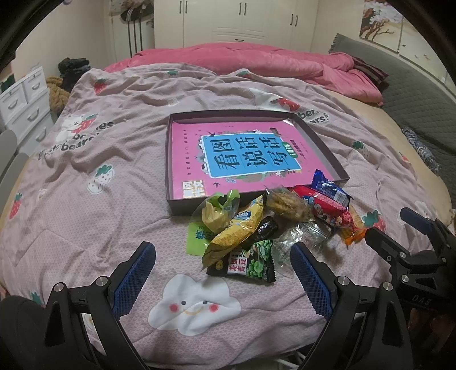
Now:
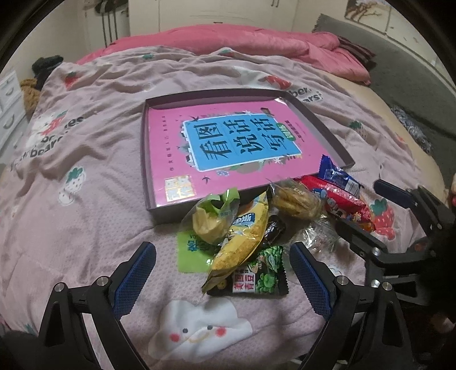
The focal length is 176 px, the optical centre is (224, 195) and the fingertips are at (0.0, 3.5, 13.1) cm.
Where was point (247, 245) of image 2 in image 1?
[242, 232]
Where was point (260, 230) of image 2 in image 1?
[254, 224]
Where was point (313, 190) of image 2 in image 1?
[302, 197]
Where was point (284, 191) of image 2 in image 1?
[276, 195]
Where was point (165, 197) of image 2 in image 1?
[181, 195]
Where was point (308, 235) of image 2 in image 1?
[295, 233]
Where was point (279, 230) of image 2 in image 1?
[271, 227]
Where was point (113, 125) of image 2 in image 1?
[141, 133]
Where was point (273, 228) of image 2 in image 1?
[267, 226]
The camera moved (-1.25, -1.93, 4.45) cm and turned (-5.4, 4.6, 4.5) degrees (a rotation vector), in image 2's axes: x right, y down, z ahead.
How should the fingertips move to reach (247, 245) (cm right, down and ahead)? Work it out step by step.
In image 1: (242, 232)
Lens distortion: small
With the camera's turn undone = (242, 232) rotated by (5.4, -4.6, -4.5) degrees = (230, 214)
Disparity in y = 214 - 245 = -31 px
Pixels from centre = 214 - 195 = 19 px
Depth = (focal length × move down - pixels from centre × move ahead) / disparity = (176 × (-1.93) - 19 × 4.45) / (-31) = (-339.68 - 84.55) / (-31) = -424.23 / (-31) = 13.7 cm
Right of the camera ≈ 1.9 cm
Down from the camera ≈ 4.1 cm
From the fingertips = (right, down, depth) - fingertips = (1.9, 4.1, 13.7) - (0.0, 3.5, 13.1) = (1.9, 0.6, 0.6) cm
Between the fingers? yes
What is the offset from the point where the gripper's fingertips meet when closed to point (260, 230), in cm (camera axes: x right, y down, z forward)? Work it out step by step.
In image 1: (254, 224)
Lens distortion: small
With the camera's turn undone = (254, 224) rotated by (5.4, -4.6, -4.5) degrees = (241, 205)
Disparity in y = 205 - 230 = -25 px
Pixels from centre = 205 - 195 = 10 px
Depth = (focal length × move down - pixels from centre × move ahead) / disparity = (176 × (-1.93) - 10 × 4.45) / (-25) = (-339.68 - 44.5) / (-25) = -384.18 / (-25) = 15.4 cm
Right of the camera = (x - centre x) × depth / focal length = (260 - 224) × 15.4 / 176 = 3.1 cm
Down from the camera = (y - centre y) × depth / focal length = (230 - 195) × 15.4 / 176 = 3.1 cm
From the fingertips = (right, down, depth) - fingertips = (3.1, 3.1, 15.4) - (0.0, 3.5, 13.1) = (3.1, -0.4, 2.3) cm
Between the fingers? no
